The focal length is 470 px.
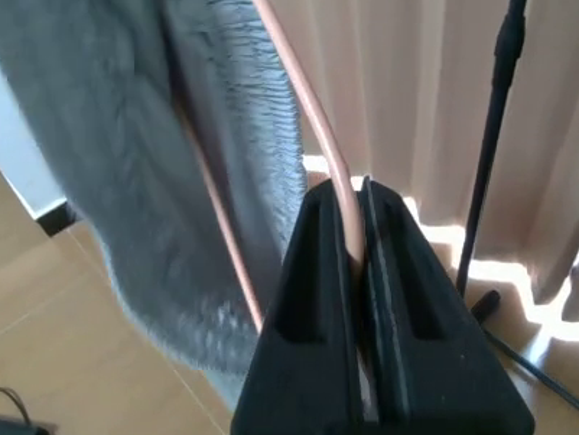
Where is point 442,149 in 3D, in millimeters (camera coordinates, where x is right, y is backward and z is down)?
(349, -1043, -155)

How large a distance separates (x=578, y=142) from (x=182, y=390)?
1079 mm

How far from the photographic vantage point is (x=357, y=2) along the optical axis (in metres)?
0.918

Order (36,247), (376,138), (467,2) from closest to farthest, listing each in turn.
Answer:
1. (467,2)
2. (376,138)
3. (36,247)

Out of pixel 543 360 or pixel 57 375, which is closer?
pixel 543 360

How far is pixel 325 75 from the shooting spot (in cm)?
115.3

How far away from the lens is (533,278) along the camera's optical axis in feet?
3.540

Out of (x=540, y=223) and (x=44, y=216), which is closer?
(x=540, y=223)

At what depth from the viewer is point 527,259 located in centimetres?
105.1

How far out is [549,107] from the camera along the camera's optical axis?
30.07 inches

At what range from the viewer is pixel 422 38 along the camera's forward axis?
2.896 feet

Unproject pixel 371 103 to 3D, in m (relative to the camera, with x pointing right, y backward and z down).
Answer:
(0.197, -1.099, -0.271)

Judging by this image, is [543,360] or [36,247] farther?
[36,247]

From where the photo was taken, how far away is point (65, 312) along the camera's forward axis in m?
1.511

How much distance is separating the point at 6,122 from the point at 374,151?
1.179 meters

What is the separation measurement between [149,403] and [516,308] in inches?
37.73

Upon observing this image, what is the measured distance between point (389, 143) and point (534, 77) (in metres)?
0.449

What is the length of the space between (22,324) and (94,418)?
1.520ft

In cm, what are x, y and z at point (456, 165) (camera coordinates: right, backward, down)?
(38.4, -104.6, -11.9)

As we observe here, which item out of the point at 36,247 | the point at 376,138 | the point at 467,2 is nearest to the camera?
the point at 467,2

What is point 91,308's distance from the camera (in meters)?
1.493

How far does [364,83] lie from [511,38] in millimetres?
537

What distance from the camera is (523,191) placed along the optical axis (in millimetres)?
925
